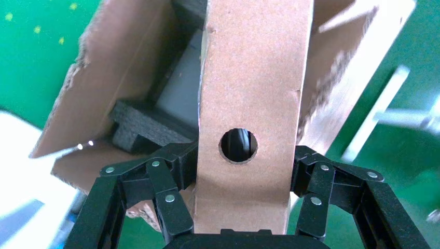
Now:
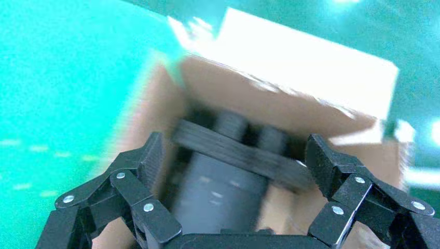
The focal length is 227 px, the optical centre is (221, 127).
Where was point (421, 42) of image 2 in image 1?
out of view
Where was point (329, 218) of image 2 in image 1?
on the gripper
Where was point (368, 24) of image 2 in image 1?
out of view
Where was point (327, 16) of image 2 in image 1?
out of view
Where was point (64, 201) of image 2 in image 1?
on the gripper
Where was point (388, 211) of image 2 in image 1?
on the gripper
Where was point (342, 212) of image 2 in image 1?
on the gripper
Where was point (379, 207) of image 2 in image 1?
on the gripper
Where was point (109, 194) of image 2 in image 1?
on the gripper
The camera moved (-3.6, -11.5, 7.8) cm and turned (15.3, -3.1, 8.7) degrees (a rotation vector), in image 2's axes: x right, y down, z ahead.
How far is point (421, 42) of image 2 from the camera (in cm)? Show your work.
Match in image 1: out of view, so can't triangulate
Depth by eye ≈ 46.2 cm
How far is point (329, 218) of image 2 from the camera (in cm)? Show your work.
Match in image 1: it moves with the camera, so can't triangulate
Depth by eye ≈ 7.8 cm
